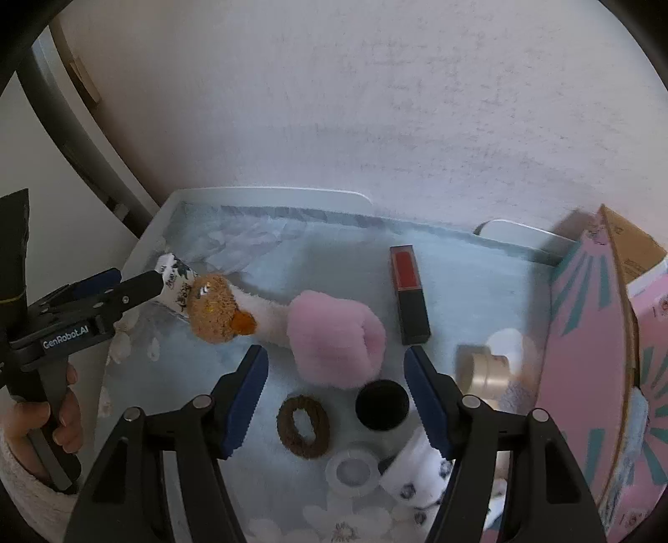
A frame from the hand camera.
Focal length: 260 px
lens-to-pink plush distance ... 0.151 meters
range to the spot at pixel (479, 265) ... 0.229 meters
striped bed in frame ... False
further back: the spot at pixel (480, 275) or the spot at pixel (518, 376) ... The spot at pixel (480, 275)
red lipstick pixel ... (409, 293)
